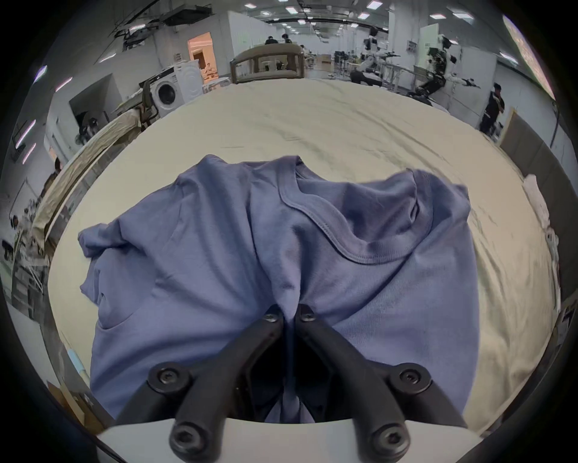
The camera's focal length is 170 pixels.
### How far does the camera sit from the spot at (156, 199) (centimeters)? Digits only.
16.4

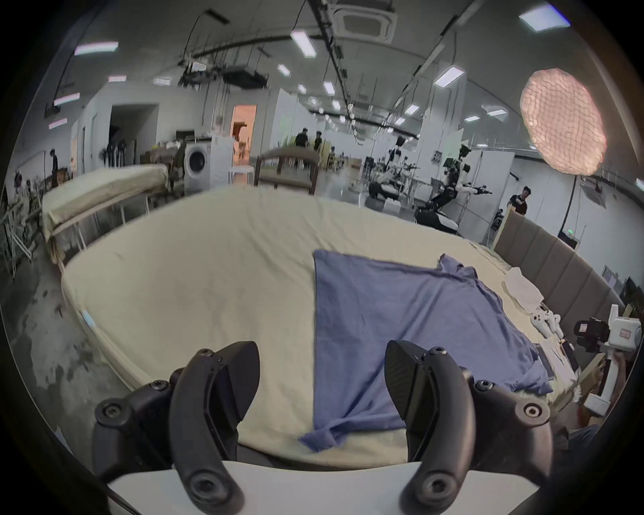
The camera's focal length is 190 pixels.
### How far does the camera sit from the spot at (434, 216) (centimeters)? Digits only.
246.3

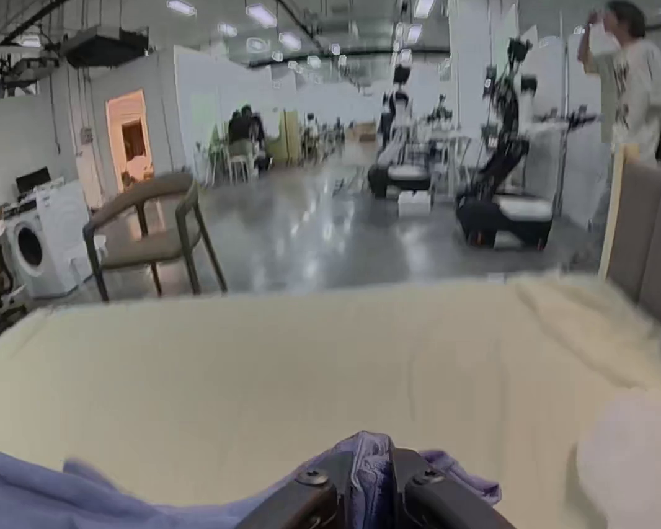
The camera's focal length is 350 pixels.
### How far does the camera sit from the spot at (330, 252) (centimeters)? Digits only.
262.2

